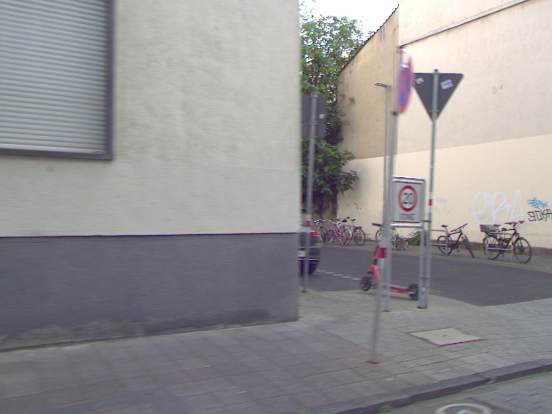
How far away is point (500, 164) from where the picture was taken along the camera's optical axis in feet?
58.3

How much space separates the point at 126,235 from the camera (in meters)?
5.95

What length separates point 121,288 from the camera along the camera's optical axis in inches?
232

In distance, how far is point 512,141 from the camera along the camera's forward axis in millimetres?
17394

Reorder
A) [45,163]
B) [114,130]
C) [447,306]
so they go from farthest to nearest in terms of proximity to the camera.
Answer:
[447,306] > [114,130] > [45,163]

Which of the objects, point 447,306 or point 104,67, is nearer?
point 104,67

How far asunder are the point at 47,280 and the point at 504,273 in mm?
9610

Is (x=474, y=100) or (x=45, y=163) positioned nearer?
(x=45, y=163)

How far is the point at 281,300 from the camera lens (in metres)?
6.93

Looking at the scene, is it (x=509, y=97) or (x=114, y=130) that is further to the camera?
(x=509, y=97)

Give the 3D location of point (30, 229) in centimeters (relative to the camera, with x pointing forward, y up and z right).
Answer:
(545, -22, -249)

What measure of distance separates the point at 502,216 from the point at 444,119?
4.18m

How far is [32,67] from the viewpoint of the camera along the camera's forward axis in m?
5.55

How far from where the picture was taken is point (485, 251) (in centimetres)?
1630

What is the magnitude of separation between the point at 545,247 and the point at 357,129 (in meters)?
10.2

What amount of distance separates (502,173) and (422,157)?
3.66 metres

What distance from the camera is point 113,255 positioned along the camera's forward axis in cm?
584

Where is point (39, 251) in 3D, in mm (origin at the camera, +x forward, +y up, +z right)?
(5453, -428, -2406)

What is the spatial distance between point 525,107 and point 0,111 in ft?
52.1

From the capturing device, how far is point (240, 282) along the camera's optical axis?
21.7ft

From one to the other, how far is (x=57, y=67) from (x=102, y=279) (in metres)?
2.20

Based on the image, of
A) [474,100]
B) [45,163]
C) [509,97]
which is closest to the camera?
[45,163]

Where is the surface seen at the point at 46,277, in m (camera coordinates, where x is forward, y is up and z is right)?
(5.50, -0.69, -2.36)
